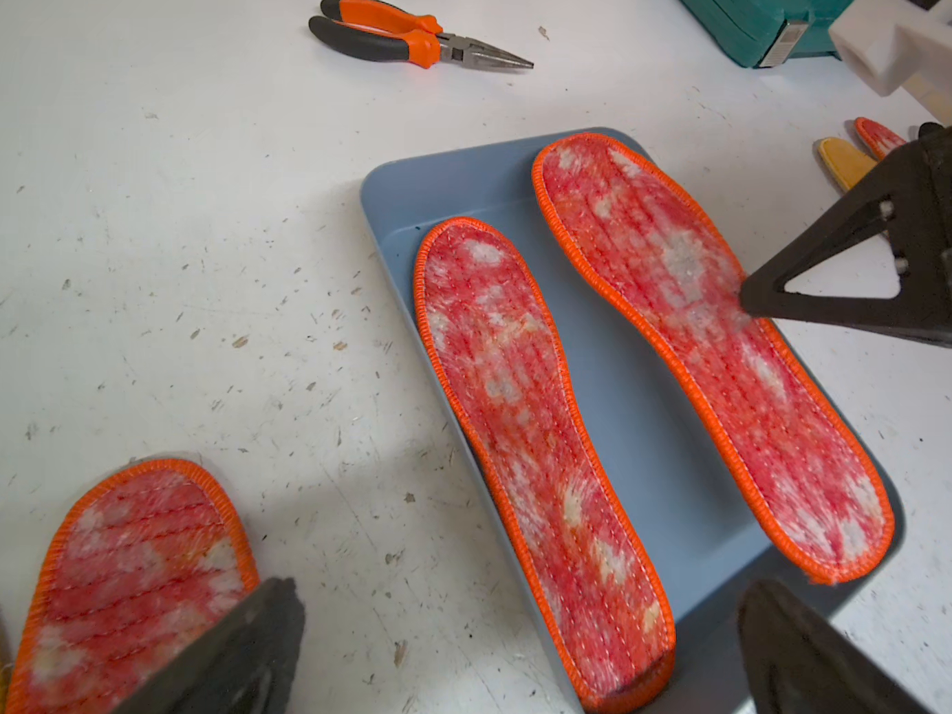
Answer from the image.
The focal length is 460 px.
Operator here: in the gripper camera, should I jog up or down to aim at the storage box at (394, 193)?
up
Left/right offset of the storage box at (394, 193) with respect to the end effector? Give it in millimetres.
left: 71
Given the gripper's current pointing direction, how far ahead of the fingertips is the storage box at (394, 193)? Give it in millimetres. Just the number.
198
